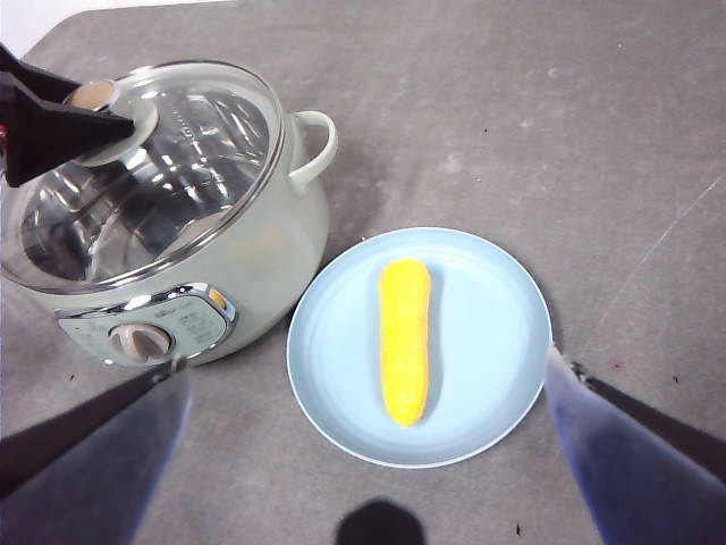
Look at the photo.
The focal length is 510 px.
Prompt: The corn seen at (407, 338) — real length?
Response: 13.0 cm end to end.

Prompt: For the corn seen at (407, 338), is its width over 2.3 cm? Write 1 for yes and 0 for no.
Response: 1

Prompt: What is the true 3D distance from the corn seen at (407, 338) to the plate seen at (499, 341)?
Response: Straight line: 7.5 cm.

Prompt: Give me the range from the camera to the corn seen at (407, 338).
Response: Approximately 37.0 cm.

